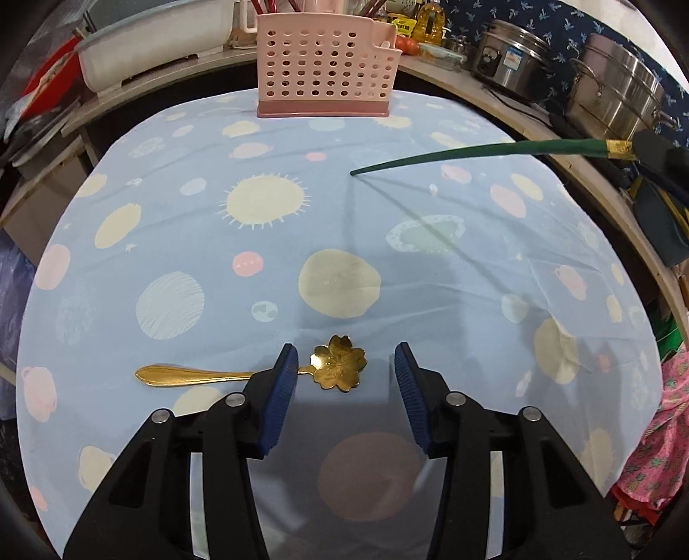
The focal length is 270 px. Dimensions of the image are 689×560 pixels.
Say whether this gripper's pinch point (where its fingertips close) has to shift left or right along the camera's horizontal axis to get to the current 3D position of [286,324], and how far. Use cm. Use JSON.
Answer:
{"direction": "left", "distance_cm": 3.1}

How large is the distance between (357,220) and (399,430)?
13.8 cm

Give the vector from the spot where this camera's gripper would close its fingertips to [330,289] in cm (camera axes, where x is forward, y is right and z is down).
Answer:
(2.0, -0.8, -2.9)

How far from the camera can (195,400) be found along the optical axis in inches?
4.15

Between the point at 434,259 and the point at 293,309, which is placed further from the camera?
the point at 434,259

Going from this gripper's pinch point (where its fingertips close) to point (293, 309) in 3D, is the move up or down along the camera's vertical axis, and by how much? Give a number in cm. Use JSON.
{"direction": "up", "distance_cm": 1.8}

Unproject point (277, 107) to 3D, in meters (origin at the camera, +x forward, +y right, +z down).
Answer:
(0.279, -0.086, -0.220)

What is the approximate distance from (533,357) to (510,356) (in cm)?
2.1

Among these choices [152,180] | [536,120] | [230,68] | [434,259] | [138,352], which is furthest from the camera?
[536,120]

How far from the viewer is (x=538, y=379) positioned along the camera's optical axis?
128 mm

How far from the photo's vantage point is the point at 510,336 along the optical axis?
145 millimetres

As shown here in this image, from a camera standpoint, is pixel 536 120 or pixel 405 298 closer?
pixel 405 298

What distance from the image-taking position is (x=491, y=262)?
179 millimetres

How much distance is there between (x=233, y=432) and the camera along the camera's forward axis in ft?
0.20

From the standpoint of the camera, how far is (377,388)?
12.2 centimetres

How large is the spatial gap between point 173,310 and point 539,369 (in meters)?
0.23

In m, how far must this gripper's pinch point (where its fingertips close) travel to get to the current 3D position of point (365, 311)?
0.03

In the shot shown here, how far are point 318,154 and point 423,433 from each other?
9.45 inches

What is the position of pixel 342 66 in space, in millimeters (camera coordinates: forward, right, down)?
(248, -4, -260)

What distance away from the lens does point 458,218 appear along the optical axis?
202 millimetres

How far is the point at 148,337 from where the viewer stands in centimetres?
11.8

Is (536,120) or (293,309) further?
(536,120)

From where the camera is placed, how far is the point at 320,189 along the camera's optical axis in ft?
0.66

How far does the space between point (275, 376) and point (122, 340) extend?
0.11m

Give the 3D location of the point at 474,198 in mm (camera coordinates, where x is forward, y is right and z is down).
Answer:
(225, 124, -78)

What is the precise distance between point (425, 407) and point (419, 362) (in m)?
0.06

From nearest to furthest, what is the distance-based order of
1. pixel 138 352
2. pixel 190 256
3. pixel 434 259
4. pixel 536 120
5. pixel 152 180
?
pixel 138 352 < pixel 190 256 < pixel 434 259 < pixel 152 180 < pixel 536 120
